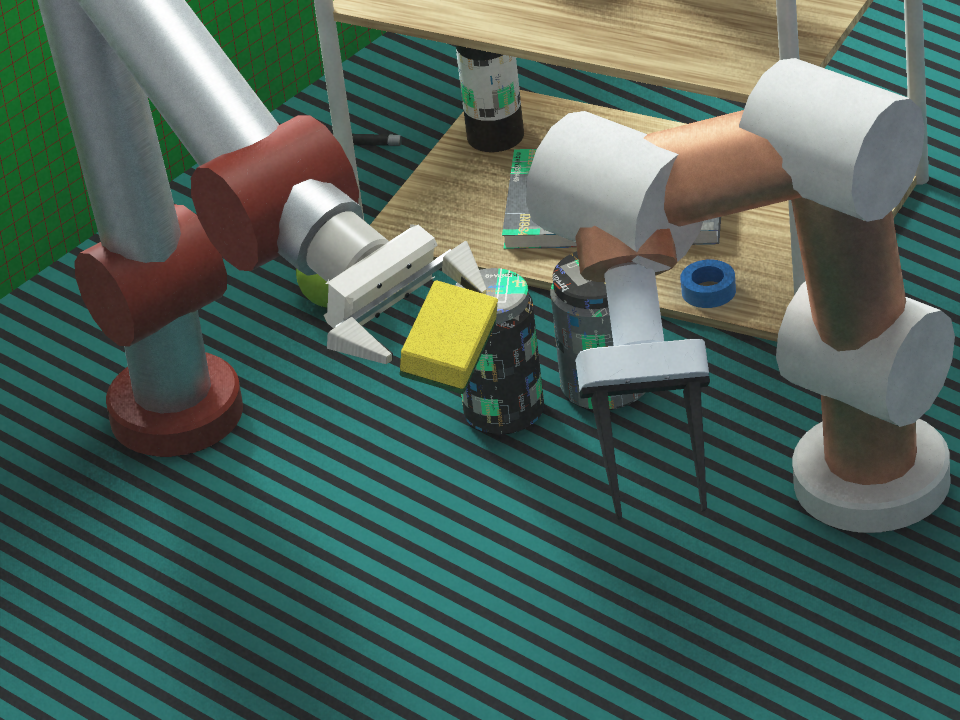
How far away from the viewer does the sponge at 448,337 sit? 10.9 feet.
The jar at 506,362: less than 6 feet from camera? Nope.
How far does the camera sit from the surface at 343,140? 13.1 feet.
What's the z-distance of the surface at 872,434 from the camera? 11.9 feet.
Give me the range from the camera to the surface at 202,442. 12.6 feet.
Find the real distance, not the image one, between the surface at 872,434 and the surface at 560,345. 1.1 feet.
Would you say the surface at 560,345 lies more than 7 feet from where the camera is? Yep.
